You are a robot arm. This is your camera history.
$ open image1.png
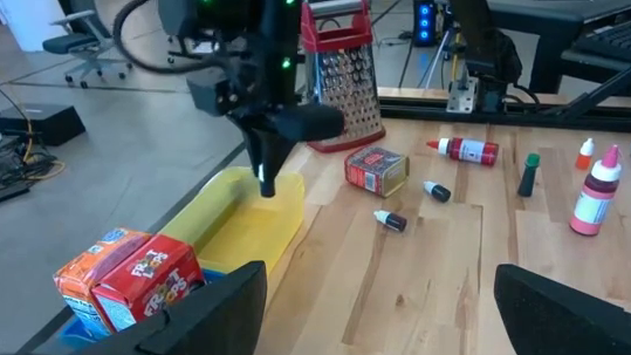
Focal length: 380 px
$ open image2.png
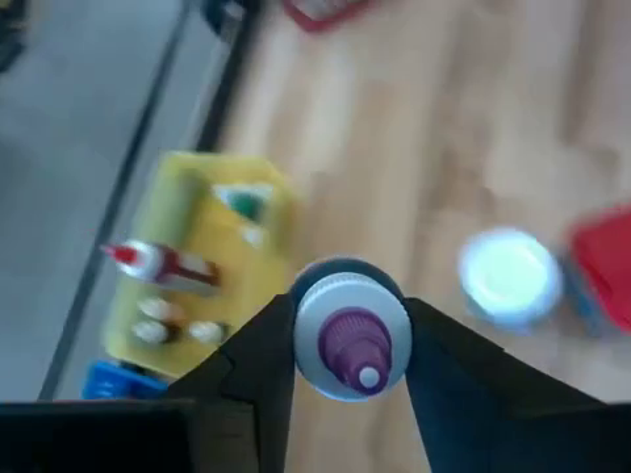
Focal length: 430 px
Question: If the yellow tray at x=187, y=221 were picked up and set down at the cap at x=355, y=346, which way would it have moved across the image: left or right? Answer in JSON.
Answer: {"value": "right"}

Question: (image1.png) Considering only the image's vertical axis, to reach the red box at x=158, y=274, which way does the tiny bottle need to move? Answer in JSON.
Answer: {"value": "down"}

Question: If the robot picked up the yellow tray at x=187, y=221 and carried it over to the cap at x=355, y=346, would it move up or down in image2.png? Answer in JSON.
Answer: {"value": "down"}

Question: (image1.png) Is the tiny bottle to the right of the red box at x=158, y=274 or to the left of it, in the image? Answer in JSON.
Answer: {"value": "right"}

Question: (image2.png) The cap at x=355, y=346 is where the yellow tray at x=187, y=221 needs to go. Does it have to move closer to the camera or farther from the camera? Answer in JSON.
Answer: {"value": "closer"}

